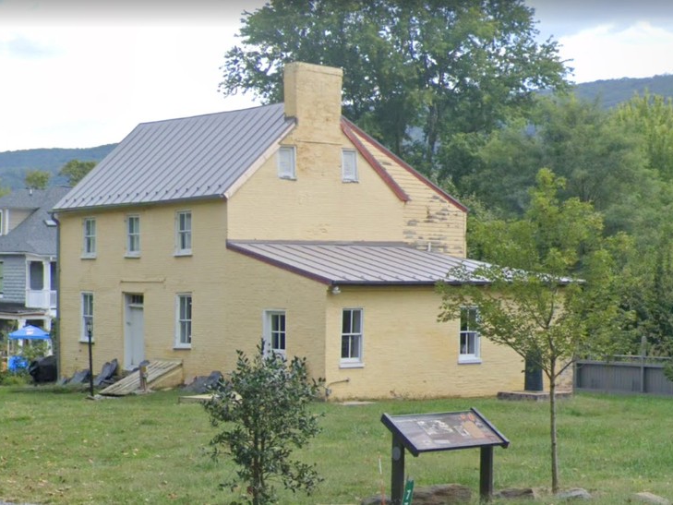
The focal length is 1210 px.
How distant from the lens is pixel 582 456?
1859cm

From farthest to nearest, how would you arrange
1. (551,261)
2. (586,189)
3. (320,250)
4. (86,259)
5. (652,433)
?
(586,189), (86,259), (320,250), (652,433), (551,261)

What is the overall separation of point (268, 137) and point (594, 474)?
1980 centimetres

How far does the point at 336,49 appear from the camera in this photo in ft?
190

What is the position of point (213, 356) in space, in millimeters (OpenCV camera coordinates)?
(-3391, 2881, 33291)

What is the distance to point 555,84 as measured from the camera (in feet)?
199

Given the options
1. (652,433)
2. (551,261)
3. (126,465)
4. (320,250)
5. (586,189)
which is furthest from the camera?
(586,189)

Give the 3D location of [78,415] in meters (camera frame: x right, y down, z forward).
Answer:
(-5.52, 3.49, 25.71)

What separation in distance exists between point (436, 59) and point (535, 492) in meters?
46.4

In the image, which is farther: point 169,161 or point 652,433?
point 169,161

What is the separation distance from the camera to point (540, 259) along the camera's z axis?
15.6 meters

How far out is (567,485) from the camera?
1548cm

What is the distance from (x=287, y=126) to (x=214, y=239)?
390 cm

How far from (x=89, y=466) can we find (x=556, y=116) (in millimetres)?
35470

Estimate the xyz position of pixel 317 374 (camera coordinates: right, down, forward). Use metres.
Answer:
(-0.48, 3.01, 29.79)

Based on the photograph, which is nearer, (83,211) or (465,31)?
(83,211)

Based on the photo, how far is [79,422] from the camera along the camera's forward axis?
2423 centimetres

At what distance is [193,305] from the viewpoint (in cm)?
3432

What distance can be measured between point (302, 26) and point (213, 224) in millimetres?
27029

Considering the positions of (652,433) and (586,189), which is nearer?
(652,433)

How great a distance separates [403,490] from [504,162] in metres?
40.0

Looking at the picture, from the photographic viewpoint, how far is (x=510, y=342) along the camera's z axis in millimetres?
16078

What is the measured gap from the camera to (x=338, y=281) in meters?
28.9
